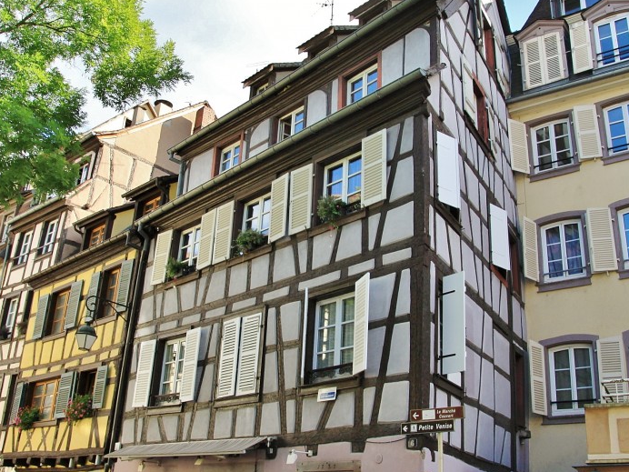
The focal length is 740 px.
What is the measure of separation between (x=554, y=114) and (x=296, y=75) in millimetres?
5366

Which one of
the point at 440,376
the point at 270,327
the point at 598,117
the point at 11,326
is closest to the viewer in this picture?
the point at 440,376

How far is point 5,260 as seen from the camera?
21.4 metres

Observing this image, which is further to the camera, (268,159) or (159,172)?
(159,172)

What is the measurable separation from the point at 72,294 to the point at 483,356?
10.4 m

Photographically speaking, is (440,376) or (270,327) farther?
(270,327)

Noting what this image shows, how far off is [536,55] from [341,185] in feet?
21.4

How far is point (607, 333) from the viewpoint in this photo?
12.7 metres

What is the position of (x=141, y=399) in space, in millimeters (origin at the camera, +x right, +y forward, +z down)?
(-3184, 13699, 3006)

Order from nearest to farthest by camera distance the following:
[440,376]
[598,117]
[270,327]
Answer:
1. [440,376]
2. [270,327]
3. [598,117]

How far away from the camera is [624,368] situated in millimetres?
12319

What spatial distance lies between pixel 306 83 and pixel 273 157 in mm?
1635

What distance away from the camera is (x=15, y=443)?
17.2m

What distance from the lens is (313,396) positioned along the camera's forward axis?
10.6 metres

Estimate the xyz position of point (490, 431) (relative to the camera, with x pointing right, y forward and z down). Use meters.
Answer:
(2.68, 11.40, 2.98)

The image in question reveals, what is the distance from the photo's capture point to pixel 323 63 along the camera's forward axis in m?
13.4

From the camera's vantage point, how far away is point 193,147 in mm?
16261

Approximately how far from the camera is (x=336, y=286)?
430 inches

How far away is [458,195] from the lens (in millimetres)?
11121

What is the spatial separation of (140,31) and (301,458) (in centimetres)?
614

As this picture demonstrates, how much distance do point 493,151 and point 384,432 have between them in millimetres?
6615

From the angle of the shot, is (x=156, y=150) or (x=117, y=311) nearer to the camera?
(x=117, y=311)

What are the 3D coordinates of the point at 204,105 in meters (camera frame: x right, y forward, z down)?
(-3.55, 23.99, -4.22)
